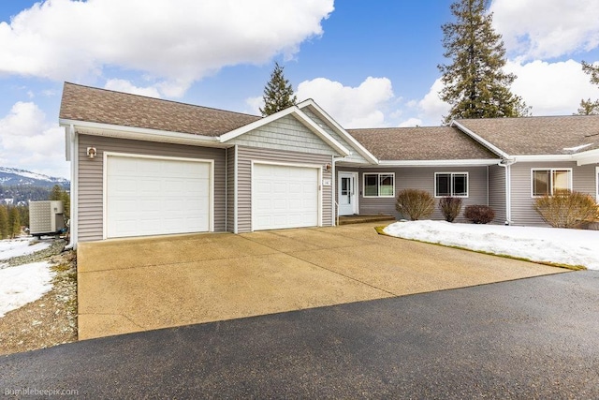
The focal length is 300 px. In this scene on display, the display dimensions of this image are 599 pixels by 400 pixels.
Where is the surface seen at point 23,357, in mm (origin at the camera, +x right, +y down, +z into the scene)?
(-2190, 1250, 2414)

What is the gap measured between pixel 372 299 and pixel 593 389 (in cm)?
206

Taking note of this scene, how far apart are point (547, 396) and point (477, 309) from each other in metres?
1.61

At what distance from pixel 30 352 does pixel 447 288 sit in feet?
15.2

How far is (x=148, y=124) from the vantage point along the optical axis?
7926mm

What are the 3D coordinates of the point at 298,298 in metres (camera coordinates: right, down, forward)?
(-0.02, 1.23, 3.80)

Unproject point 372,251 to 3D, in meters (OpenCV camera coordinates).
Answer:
(1.62, 1.15, 6.77)

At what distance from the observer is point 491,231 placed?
30.3 feet

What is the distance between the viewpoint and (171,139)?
26.6ft

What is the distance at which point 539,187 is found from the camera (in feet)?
40.5

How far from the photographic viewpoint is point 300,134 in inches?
401

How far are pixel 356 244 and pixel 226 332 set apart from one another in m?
5.10

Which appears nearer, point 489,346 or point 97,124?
point 489,346

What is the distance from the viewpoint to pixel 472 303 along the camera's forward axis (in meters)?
3.67

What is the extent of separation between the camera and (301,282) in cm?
445

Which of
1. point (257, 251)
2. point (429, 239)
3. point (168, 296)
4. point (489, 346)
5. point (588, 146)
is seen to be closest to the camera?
point (489, 346)

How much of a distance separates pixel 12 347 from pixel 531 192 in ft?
50.5

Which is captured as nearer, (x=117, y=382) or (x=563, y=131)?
(x=117, y=382)

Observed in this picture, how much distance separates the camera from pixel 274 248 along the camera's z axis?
6855 mm

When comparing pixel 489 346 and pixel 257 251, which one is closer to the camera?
pixel 489 346

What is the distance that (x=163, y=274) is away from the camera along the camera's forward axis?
186 inches

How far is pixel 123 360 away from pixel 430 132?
1694 centimetres

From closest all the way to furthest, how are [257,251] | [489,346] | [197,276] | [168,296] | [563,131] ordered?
[489,346], [168,296], [197,276], [257,251], [563,131]
